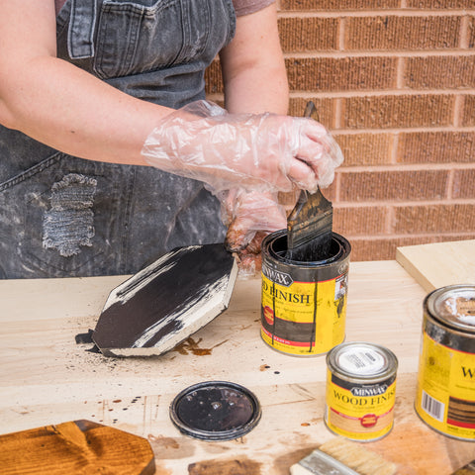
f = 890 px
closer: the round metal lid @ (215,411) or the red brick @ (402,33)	The round metal lid
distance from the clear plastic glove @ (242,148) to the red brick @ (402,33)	65.8 centimeters
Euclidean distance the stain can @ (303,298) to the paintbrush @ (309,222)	8.7 centimeters
